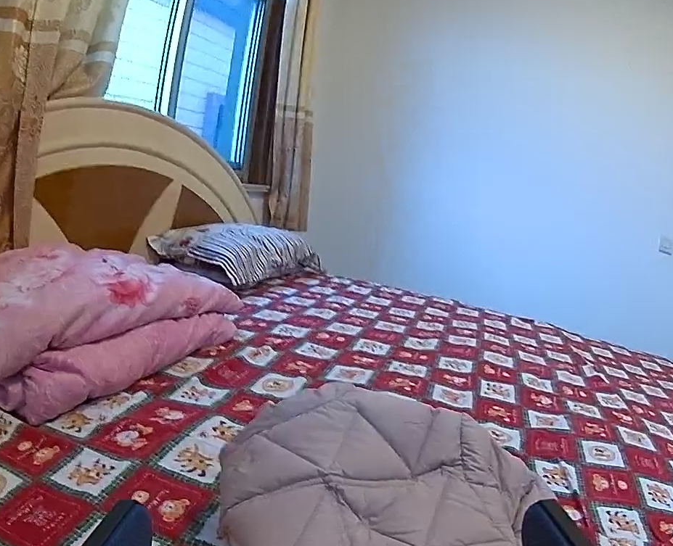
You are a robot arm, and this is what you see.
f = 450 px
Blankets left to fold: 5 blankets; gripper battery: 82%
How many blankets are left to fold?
There are 5 blankets left to fold.
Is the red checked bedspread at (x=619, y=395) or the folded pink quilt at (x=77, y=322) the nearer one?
The folded pink quilt
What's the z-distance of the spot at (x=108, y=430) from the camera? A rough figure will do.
Around 51 cm
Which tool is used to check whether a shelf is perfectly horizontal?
A spirit level
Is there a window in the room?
Yes, there is a window above the bed.
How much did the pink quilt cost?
I can't tell the quilt's price from a photo.
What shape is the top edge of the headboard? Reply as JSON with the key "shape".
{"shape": "arched"}
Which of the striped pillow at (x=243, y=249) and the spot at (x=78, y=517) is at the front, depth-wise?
The spot at (x=78, y=517)
